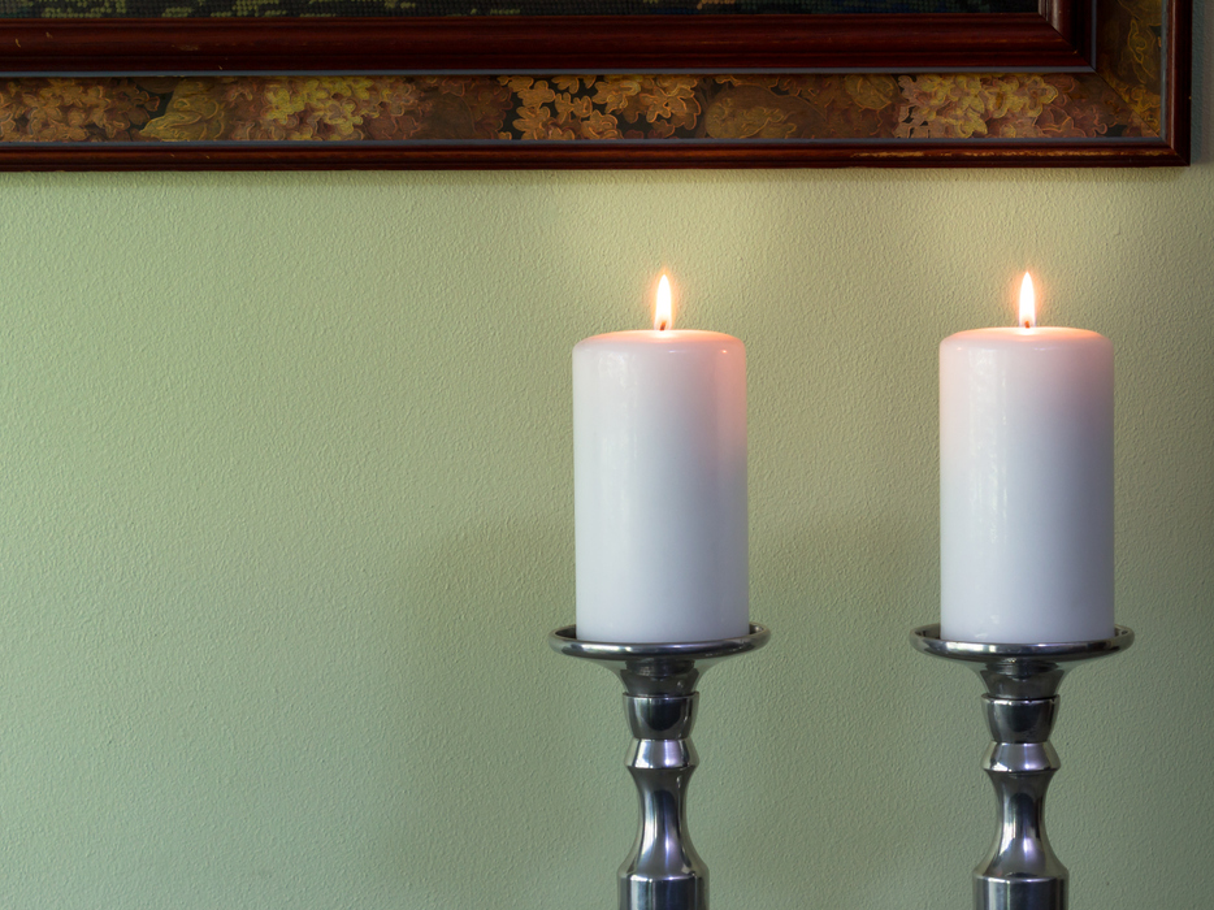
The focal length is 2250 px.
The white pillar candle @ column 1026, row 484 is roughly 3.0 inches across.
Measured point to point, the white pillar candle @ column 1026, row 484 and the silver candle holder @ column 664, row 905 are 9.7 inches apart.
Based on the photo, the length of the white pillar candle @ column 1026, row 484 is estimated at 6.3 inches.
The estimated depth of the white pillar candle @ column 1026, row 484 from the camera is 38.7 inches.
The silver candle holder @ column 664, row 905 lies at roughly 39.9 inches from the camera.
